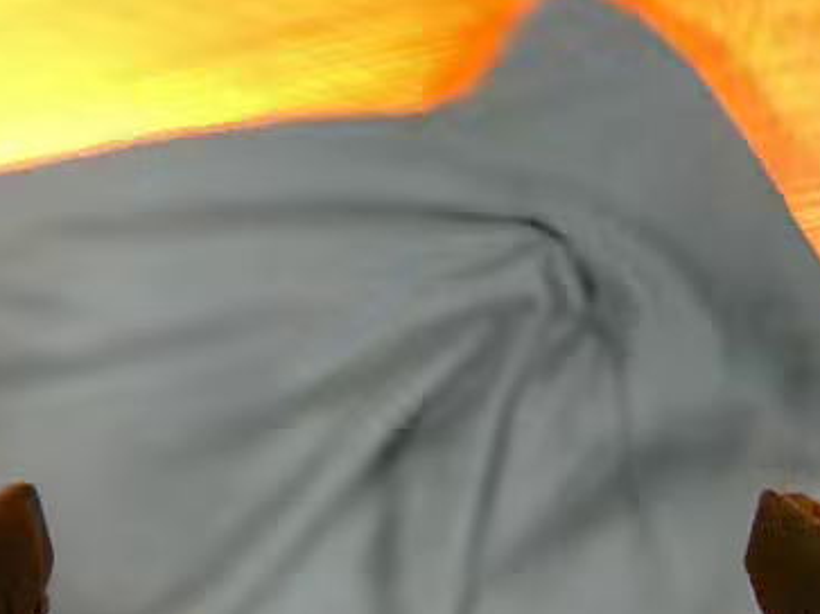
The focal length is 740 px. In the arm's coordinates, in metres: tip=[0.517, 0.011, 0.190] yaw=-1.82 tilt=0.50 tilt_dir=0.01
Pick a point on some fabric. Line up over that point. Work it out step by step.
Fabric: at (400, 371)
Going straight down, the gripper lands at: (486, 367)
Offset right in the picture ≈ -0.034 m
Offset up in the picture ≈ -0.003 m
Picture right, in the arm's axes = (cos(yaw), sin(yaw)) = (cos(-1.82), sin(-1.82)) = (-0.247, -0.969)
Picture up, in the arm's axes = (-sin(yaw), cos(yaw)) = (0.969, -0.247)
Move = offset right * picture right + offset up * picture up = -0.034 * (-0.247, -0.969) + (-0.003) * (0.969, -0.247) = (0.005, 0.034) m
New position = tip + move = (0.517, 0.011) + (0.005, 0.034) = (0.522, 0.045) m
Distance to move = sqrt(0.005^2 + 0.034^2) = 0.034 m
Lined up already (within 0.02 m)? 0.034 >= 0.02, so no
